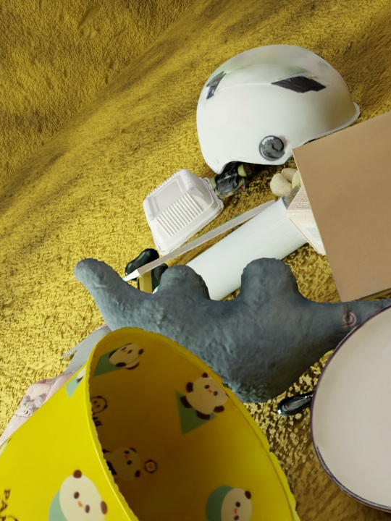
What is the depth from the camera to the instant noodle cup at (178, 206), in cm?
114.6
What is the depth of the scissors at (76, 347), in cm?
101.8
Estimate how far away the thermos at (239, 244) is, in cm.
86.4
